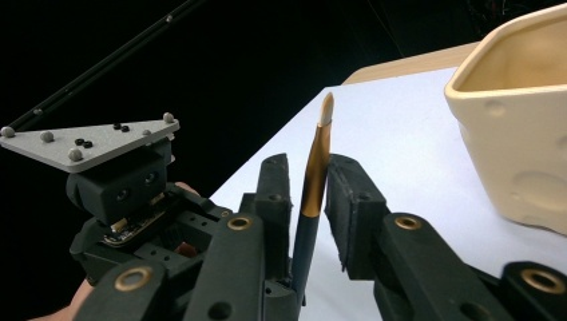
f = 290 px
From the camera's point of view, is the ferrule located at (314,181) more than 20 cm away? no
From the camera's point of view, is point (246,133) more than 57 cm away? yes
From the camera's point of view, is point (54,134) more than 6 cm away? yes
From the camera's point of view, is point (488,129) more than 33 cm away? no
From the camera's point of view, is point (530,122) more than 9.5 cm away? yes
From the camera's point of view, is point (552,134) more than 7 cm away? yes
